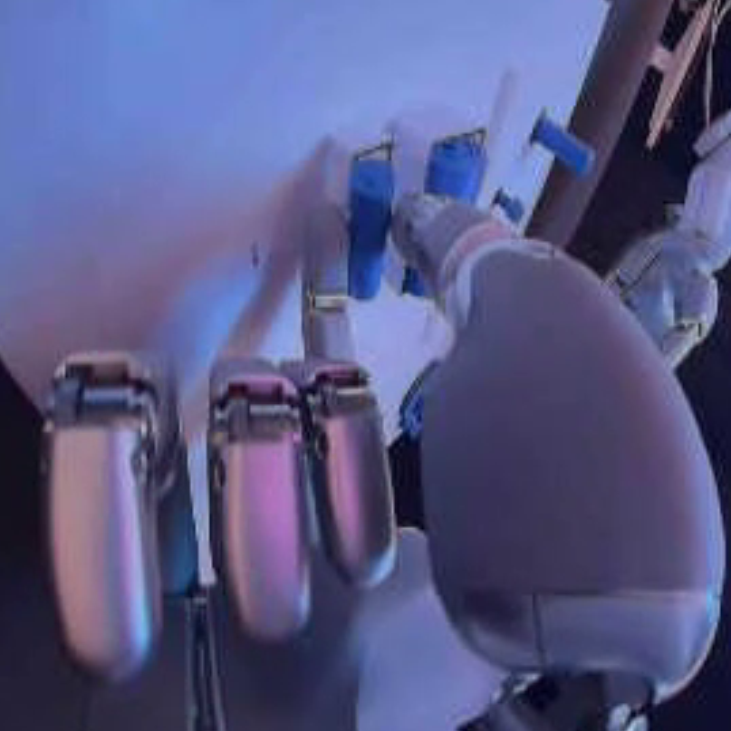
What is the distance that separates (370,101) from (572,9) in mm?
184

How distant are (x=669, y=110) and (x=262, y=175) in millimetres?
1705

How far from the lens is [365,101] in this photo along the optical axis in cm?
12.2

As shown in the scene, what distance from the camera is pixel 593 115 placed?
13.17 inches

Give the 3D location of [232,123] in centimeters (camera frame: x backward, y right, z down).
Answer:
(-9.4, -4.0, -5.5)

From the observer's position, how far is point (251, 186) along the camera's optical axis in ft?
0.364

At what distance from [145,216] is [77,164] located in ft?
0.077

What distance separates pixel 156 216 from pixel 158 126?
2.1cm

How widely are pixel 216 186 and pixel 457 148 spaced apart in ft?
0.317

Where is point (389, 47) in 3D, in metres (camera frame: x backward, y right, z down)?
(-0.114, 0.008, -0.093)

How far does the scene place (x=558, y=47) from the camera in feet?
0.621

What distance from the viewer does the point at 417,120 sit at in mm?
146

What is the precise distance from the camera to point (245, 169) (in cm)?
10.6

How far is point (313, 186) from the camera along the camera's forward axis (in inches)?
5.09

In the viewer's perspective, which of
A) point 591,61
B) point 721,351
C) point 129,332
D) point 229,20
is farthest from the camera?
point 721,351

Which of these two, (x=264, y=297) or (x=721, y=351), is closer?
(x=264, y=297)

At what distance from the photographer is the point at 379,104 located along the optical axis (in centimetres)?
12.7

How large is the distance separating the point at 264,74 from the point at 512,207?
0.617ft

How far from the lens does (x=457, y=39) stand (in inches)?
5.17

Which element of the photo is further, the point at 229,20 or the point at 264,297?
the point at 264,297

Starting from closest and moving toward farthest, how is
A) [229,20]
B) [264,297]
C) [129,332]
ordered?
[229,20] → [129,332] → [264,297]

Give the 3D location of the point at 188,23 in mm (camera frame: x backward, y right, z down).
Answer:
(-69, -45, -66)

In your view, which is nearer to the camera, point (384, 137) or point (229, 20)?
point (229, 20)
